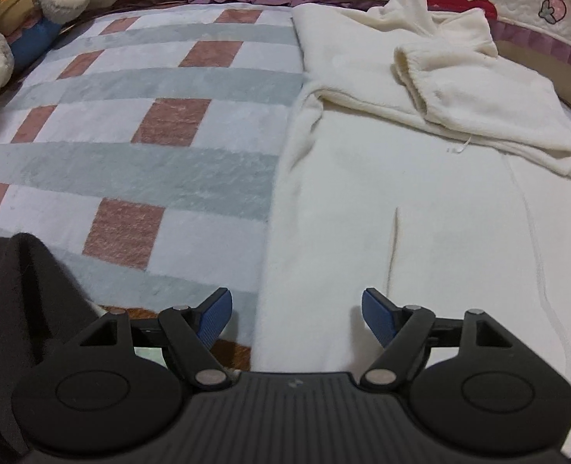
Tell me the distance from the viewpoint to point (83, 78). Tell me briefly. Somewhere near 30.6 centimeters.
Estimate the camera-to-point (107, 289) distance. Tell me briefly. Maybe 19.5 centimeters.
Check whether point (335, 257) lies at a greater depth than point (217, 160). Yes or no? no
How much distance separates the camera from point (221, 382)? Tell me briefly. Its depth is about 6.1 centimeters.
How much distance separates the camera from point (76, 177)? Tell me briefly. About 23.6 centimeters.
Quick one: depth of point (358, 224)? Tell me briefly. 21.5 centimeters.
